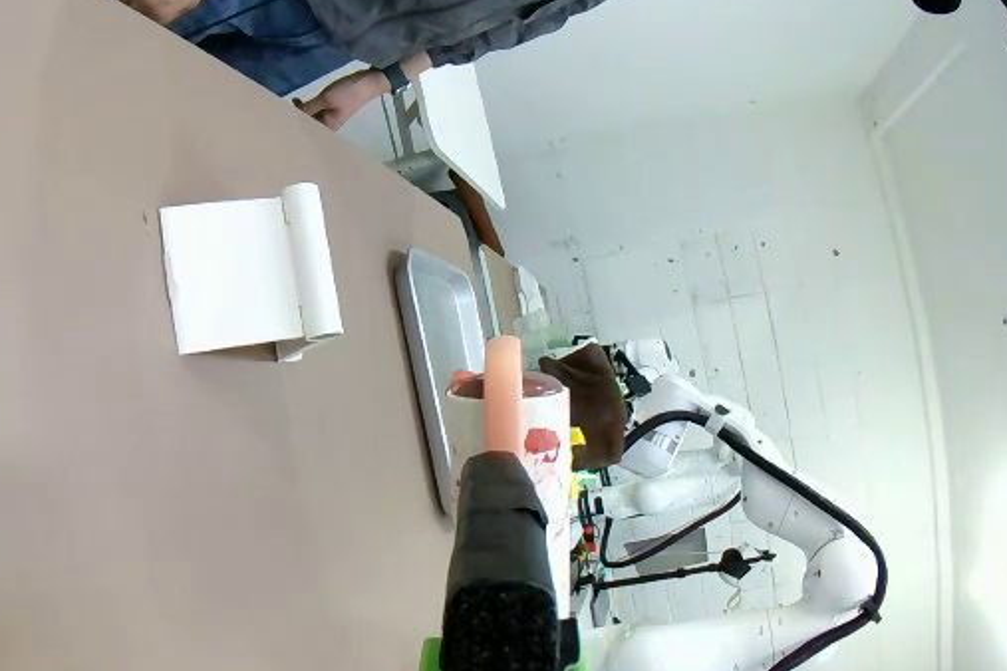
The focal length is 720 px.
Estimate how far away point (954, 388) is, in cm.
285.1
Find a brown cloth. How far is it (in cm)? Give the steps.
Location: (596, 405)
Endpoints: (572, 353), (608, 462)
Size in the image = √((608 - 572)² + (462 - 353)²) = 115 px
True size ≈ 15.2 cm
Depth = focal length × true size / size in the image = 720 × 15.2 / 115 = 95.2 cm
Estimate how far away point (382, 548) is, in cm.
69.9
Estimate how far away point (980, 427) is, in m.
2.632
